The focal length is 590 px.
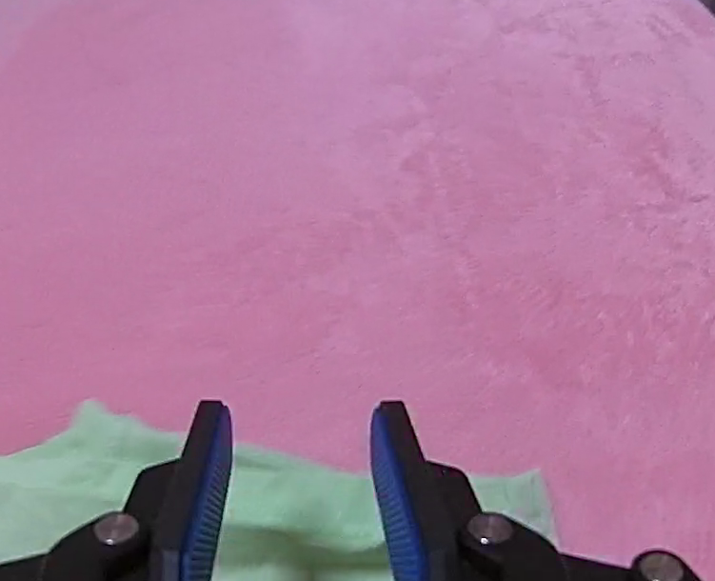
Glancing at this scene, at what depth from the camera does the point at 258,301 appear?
8.32 inches

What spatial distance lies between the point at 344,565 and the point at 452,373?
67 millimetres

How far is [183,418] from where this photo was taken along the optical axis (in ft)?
0.604

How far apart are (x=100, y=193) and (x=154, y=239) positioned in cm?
6.1

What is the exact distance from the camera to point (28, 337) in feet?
0.730

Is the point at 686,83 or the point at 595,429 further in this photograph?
the point at 686,83

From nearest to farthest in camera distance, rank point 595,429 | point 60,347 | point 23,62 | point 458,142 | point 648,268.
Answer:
point 595,429
point 648,268
point 60,347
point 458,142
point 23,62

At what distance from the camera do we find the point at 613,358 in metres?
0.170

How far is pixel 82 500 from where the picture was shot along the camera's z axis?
6.51 inches

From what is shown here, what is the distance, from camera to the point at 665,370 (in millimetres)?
164

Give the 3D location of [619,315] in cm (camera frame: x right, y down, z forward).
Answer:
(8.6, 0.9, 17.8)

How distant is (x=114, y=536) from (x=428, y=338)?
130 mm

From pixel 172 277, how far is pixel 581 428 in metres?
0.163

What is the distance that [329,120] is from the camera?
271mm

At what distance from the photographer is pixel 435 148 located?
0.795ft

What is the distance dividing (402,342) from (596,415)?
0.067 m

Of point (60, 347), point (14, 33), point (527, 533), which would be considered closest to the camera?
point (527, 533)

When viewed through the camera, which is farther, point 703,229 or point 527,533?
point 703,229

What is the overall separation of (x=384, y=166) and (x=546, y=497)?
0.150m

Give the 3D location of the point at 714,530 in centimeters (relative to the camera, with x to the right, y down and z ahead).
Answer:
(10.2, 6.8, 13.2)

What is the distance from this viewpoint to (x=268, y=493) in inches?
6.19

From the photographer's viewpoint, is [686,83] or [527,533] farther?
[686,83]

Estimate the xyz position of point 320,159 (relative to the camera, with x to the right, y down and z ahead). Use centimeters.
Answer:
(-1.6, -5.8, 25.5)
